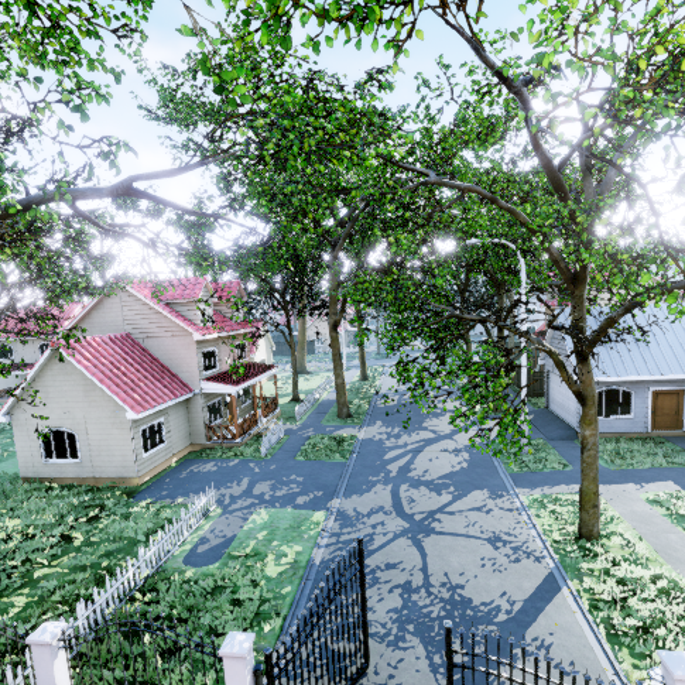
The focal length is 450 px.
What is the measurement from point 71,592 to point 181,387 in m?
12.7

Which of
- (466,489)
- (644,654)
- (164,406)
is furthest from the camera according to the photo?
(164,406)

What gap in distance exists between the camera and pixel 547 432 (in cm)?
2414

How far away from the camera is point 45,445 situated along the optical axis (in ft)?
66.8

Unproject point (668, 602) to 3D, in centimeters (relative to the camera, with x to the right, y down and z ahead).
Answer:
(772, 619, 1040)

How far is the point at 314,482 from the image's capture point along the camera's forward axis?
19381mm

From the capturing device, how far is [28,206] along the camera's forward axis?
27.8ft

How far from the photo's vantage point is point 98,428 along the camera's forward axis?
65.1 ft

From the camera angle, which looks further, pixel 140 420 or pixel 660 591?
pixel 140 420

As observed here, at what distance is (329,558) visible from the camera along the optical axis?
527 inches

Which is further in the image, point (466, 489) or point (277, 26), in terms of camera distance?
point (466, 489)

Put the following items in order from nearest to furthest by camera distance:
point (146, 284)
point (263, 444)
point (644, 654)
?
point (644, 654) < point (263, 444) < point (146, 284)

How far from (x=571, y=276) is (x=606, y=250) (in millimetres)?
3543

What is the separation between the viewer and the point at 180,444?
23.5 metres

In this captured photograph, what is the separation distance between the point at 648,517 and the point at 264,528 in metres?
12.8

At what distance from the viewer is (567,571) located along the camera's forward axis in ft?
39.7

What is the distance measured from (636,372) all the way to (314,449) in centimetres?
1634

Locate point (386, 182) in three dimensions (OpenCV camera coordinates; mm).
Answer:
(2533, -9223, 27146)

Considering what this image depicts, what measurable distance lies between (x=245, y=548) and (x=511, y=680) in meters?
9.89

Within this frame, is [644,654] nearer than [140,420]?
Yes

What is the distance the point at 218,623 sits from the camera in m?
10.7

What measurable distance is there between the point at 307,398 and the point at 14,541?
20.6m

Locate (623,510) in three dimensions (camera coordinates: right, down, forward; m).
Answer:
(9.55, 5.77, 15.12)
